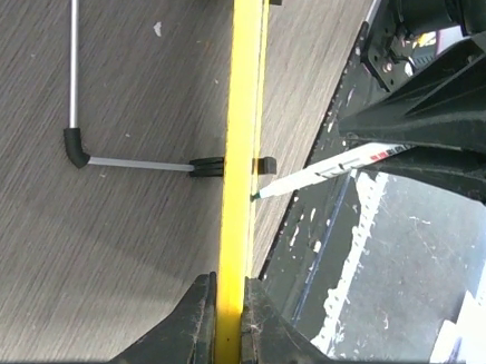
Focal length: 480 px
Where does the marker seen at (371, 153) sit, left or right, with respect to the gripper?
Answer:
It's right for the marker seen at (371, 153).
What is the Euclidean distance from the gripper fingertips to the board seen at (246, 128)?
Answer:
5.8 centimeters in a straight line.
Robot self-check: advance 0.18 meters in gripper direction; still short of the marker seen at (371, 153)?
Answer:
no
